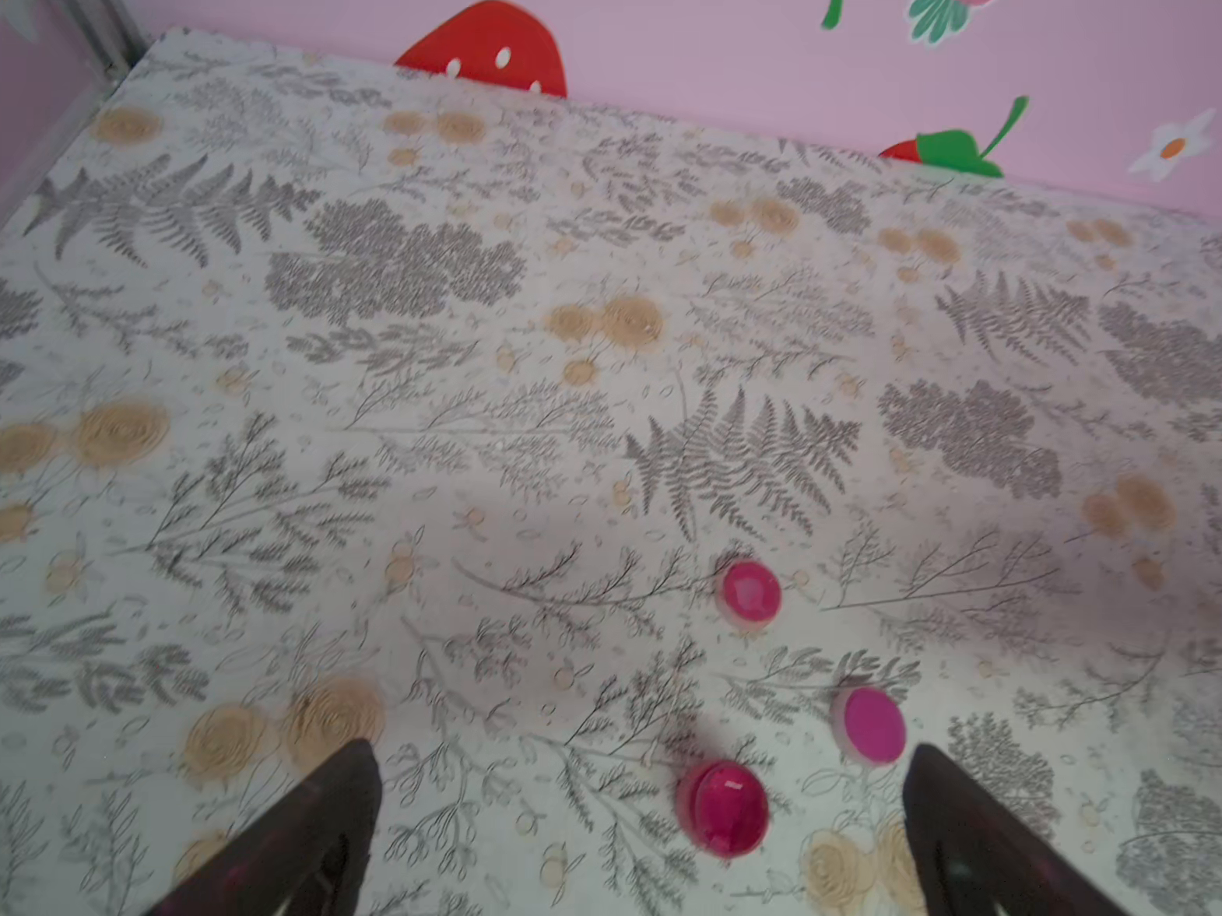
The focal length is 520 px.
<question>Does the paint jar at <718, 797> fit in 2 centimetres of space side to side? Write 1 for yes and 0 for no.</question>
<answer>0</answer>
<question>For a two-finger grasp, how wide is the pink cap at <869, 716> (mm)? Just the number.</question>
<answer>33</answer>
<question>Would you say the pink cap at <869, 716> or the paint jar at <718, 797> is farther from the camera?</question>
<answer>pink cap</answer>
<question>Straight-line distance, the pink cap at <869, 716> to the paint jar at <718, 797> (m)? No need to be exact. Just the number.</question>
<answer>0.09</answer>
